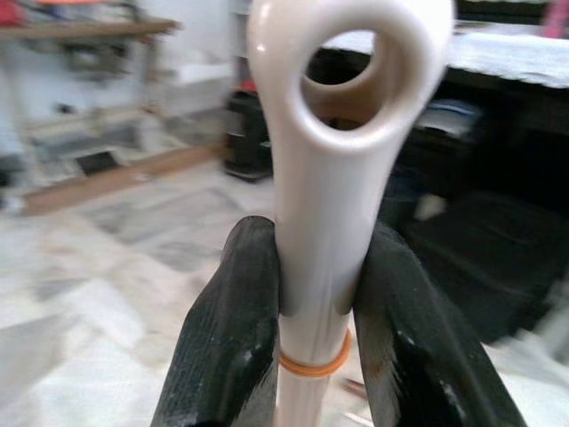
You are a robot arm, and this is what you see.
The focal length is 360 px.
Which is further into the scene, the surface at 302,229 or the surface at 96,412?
The surface at 96,412 is further.

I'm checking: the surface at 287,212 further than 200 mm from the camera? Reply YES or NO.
NO

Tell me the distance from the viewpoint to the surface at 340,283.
80 mm or so.

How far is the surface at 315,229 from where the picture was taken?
I'd say 70 mm.

